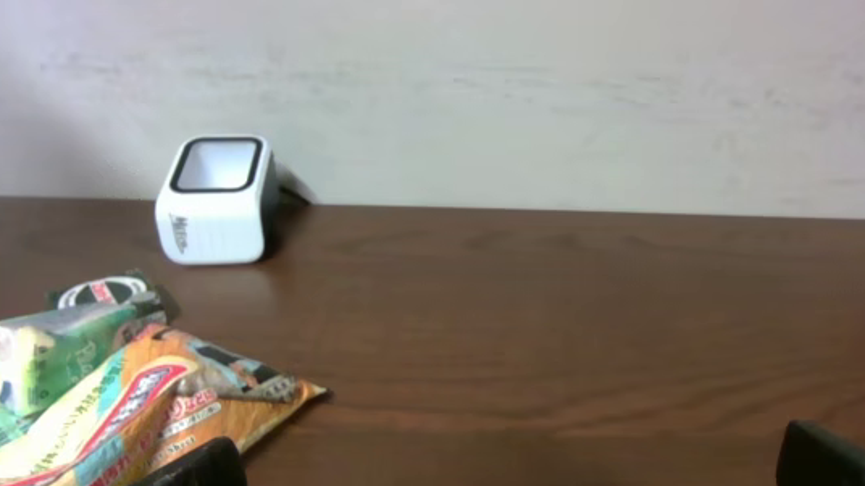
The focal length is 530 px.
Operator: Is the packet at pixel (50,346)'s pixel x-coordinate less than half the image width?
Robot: yes
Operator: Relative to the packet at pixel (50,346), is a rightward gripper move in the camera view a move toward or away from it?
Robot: away from
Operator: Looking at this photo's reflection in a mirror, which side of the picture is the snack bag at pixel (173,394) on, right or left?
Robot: right
